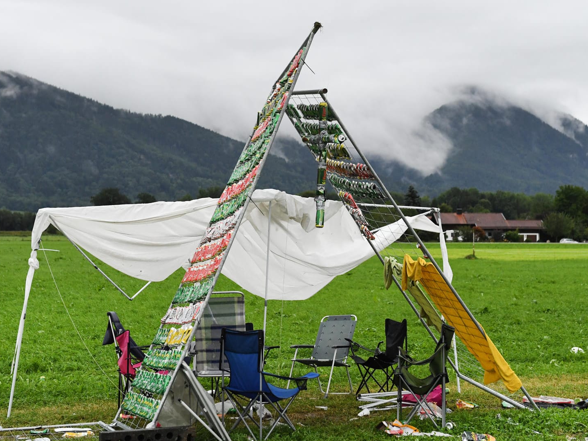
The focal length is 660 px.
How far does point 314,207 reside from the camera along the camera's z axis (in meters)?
7.59

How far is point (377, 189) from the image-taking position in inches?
253

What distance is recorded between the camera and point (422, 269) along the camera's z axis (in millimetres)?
6215

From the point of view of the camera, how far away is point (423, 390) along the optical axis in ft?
18.9

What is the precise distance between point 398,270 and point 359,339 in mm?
4373

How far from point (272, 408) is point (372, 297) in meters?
10.2

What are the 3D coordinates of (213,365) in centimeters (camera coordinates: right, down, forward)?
(-79, 143, 655)

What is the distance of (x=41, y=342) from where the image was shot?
1059cm

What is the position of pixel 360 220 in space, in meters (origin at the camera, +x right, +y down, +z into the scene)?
(0.71, 0.00, 7.07)

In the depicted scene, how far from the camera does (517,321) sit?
42.1 feet

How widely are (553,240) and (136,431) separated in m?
68.2

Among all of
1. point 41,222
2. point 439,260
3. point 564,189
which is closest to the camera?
point 41,222

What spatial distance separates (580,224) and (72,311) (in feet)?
212

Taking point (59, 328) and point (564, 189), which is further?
point (564, 189)

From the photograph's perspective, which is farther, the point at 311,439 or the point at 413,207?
the point at 413,207

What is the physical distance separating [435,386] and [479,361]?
84cm

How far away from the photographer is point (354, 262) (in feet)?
26.4

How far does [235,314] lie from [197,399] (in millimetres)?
1674

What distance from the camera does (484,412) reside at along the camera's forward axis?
6100 millimetres

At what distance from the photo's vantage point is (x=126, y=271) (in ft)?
23.6

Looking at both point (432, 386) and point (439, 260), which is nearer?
point (432, 386)

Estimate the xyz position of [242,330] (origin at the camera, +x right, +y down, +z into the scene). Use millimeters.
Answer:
(-528, 1118, 6770)

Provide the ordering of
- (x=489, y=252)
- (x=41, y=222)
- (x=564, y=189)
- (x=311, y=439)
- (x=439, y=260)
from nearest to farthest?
(x=311, y=439) < (x=41, y=222) < (x=439, y=260) < (x=489, y=252) < (x=564, y=189)
